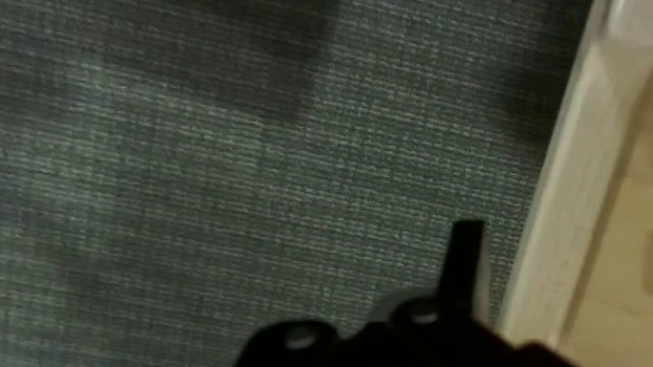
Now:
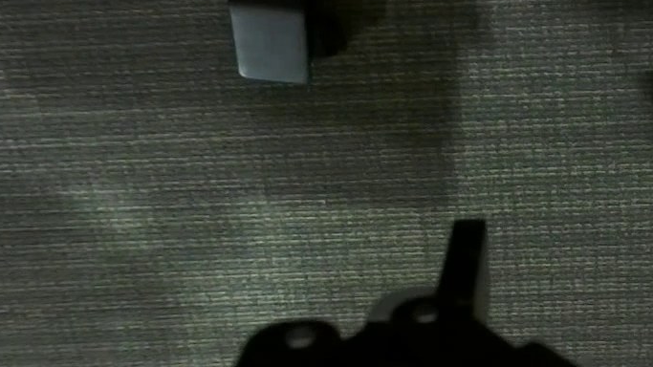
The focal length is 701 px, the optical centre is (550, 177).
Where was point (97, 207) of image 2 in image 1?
out of view
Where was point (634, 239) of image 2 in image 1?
[471, 205]
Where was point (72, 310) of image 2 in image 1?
out of view
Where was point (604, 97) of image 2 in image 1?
[477, 59]
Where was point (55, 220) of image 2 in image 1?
out of view
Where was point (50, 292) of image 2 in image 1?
out of view
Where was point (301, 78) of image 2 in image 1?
out of view
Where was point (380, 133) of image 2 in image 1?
[245, 31]
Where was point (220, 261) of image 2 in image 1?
[30, 118]
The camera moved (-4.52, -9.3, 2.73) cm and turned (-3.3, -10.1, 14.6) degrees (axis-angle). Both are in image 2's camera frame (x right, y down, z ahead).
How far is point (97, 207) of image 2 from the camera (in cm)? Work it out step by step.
In image 1: out of view, so can't triangulate
Depth ≈ 90.4 cm
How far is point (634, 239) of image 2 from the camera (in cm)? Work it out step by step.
In image 1: (471, 205)
Lens distortion: small
Without the rotation = (471, 205) rotated by (3.3, 10.1, -14.6) degrees = (598, 168)
Shift in y = 168 - 239 = -71 px
Pixels from centre = 168 - 177 = -9 px
Depth = (focal length · move down - pixels from centre · move ahead) / shift = (701 · (-9.3) - (-9) · 2.73) / (-71) = (-6519.3 - (-24.57)) / (-71) = -6494.73 / (-71) = 91.5 cm
